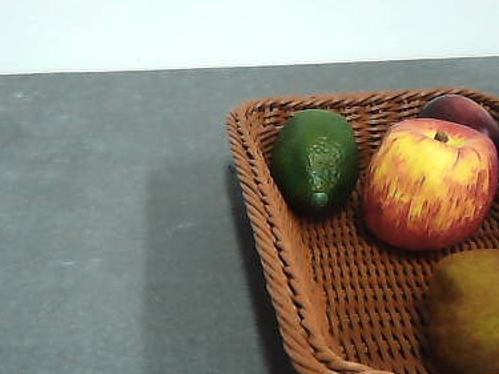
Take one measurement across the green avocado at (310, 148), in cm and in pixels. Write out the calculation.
Actual span: about 6.6 cm
Opposite edges: (294, 114), (339, 205)
Span in pixels = sqrt((339 - 294)^2 + (205 - 114)^2) = 102 px
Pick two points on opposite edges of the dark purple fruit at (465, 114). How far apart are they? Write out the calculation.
Actual span: about 4.3 cm
Opposite edges: (428, 101), (497, 125)
Span in pixels = sqrt((497 - 428)^2 + (125 - 101)^2) = 73 px
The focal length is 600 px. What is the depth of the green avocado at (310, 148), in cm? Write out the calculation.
Depth = focal length * actual span / span in pixels = 600 * 6.6 / 102 = 38.8 cm
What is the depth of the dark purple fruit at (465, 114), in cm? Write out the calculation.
Depth = focal length * actual span / span in pixels = 600 * 4.3 / 73 = 35.3 cm
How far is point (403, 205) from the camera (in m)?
0.323
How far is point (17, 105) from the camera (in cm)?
60.4
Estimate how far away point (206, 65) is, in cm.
68.9
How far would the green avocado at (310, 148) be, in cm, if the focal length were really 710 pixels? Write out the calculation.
Depth = focal length * actual span / span in pixels = 710 * 6.6 / 102 = 45.9 cm
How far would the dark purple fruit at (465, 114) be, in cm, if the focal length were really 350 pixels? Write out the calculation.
Depth = focal length * actual span / span in pixels = 350 * 4.3 / 73 = 20.6 cm
